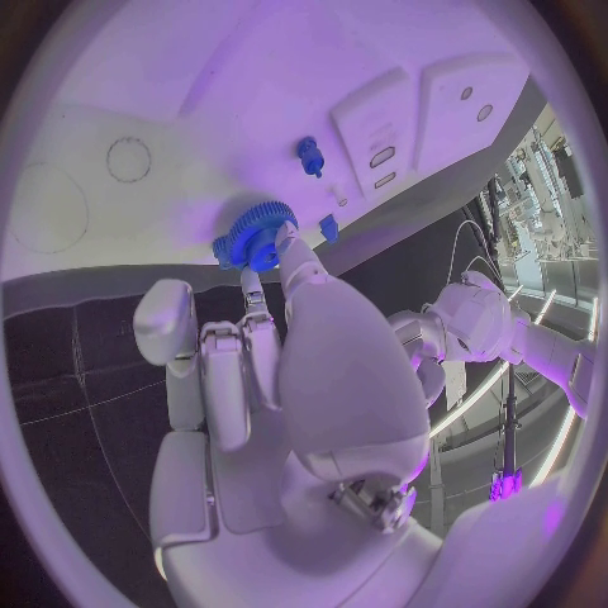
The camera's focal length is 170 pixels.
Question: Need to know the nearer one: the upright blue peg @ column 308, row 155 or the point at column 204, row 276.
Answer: Closer: the upright blue peg @ column 308, row 155

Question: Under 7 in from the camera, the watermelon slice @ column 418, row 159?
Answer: This photo doesn't show any watermelon slice.

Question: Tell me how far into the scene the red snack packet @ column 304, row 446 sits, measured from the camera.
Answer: This image doesn't seem to have a red snack packet in it.

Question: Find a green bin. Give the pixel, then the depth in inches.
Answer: I don't see the green bin anywhere in the frame.

